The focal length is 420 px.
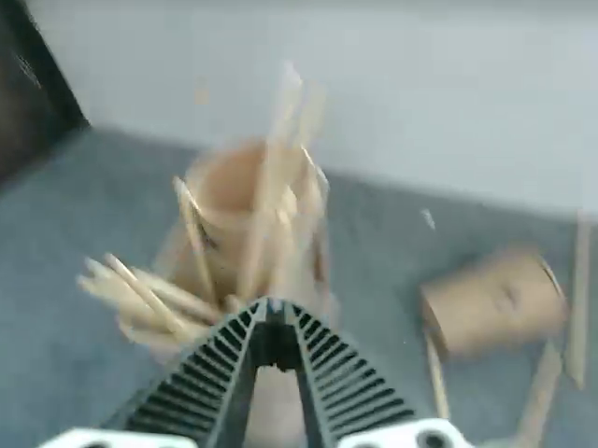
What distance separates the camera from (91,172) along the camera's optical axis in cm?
64.4

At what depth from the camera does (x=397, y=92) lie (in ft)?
1.34

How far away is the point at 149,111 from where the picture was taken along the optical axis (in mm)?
607

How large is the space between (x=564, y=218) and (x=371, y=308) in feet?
0.76

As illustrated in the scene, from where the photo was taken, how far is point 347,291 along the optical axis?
411mm

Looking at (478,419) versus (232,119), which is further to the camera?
(232,119)

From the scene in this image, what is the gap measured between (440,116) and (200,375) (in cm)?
37.6

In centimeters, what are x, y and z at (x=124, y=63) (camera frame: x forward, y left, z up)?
(55.7, 24.4, 21.2)

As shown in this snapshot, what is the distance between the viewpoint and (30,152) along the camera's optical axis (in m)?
0.66

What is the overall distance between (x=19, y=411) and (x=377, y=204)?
0.41 m

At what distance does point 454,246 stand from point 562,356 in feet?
0.46

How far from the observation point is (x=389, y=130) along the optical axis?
448 millimetres

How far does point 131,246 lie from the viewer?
504mm

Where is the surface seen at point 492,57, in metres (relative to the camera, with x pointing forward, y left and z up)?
(0.350, -0.151, 0.139)

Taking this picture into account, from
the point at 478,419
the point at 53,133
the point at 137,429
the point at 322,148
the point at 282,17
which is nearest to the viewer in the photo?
the point at 137,429

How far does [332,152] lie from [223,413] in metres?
0.45

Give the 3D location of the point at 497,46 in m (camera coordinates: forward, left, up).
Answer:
(0.343, -0.152, 0.145)

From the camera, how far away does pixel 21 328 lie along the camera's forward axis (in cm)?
43.3

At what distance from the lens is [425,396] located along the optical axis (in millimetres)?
326

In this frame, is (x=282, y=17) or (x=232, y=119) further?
(x=232, y=119)

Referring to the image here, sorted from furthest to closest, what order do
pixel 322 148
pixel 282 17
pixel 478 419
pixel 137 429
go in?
pixel 322 148
pixel 282 17
pixel 478 419
pixel 137 429

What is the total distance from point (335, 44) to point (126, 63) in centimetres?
30.9

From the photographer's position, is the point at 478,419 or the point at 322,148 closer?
the point at 478,419
